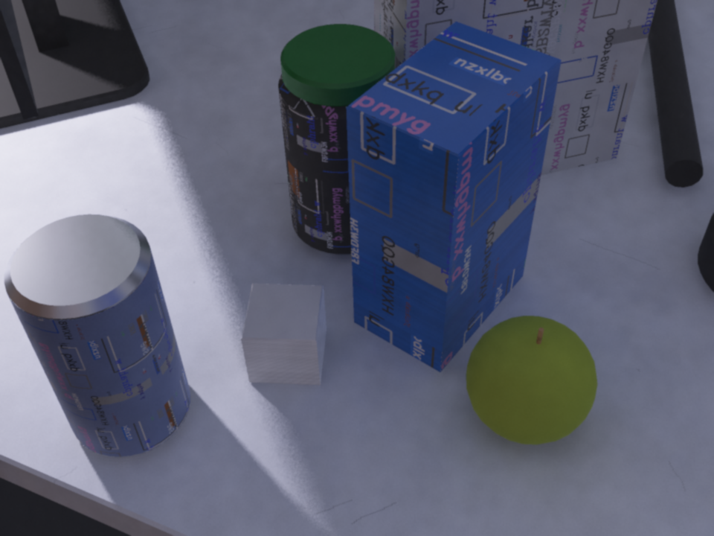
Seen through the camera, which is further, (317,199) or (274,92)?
(274,92)

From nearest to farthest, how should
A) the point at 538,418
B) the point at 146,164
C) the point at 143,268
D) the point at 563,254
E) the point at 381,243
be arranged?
the point at 143,268
the point at 538,418
the point at 381,243
the point at 563,254
the point at 146,164

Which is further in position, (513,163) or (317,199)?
(317,199)

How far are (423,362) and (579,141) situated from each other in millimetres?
209

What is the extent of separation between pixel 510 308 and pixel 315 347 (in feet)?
0.438

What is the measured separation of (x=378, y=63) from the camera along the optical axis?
47.1cm

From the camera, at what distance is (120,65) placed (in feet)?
2.282

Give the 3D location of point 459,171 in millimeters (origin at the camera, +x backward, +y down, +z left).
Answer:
(-381, -43, -46)

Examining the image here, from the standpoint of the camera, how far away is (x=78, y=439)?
0.456 meters

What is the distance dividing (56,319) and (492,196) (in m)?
0.216

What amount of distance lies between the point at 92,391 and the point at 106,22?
44.2cm

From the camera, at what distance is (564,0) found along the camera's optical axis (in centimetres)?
50.5

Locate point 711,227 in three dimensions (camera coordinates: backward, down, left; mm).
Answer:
(-521, -25, -217)

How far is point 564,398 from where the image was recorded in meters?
0.415

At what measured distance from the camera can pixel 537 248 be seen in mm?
557

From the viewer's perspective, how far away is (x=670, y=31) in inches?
27.00

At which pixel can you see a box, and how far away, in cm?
[445, 187], 39.1 cm

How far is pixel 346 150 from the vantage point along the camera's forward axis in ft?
1.597
